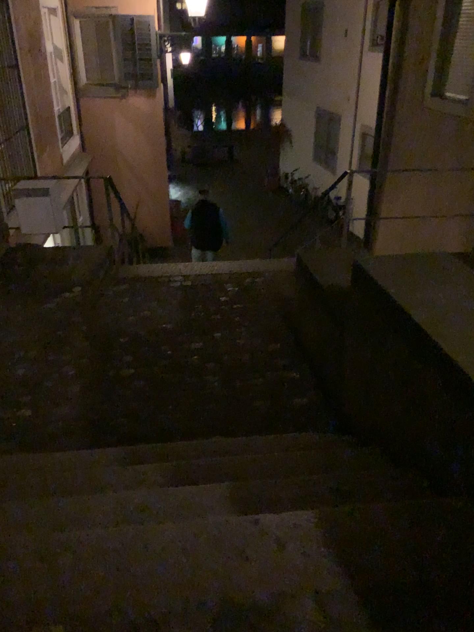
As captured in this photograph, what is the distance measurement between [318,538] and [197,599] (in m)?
0.40

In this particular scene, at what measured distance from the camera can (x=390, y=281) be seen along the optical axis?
7.64 ft

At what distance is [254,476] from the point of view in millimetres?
2078

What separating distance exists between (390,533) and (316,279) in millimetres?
1891

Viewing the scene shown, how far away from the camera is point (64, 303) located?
4387 millimetres

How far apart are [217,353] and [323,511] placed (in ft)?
6.69

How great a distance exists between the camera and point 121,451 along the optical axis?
8.17 feet

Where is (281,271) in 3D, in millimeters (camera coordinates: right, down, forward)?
(432, -356, 4969)

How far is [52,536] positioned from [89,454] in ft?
2.70

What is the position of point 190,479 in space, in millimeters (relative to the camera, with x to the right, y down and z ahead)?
(-183, 679, 2092)

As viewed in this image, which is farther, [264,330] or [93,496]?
[264,330]

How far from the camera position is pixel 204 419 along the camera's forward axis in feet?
9.92

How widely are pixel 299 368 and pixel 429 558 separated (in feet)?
6.60

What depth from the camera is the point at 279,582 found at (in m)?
1.43

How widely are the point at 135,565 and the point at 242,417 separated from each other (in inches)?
61.9

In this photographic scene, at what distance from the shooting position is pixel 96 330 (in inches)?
156

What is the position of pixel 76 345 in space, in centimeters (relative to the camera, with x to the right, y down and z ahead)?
(-115, 26, 376)

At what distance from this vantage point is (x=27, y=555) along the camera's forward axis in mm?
1537

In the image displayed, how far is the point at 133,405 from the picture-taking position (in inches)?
124
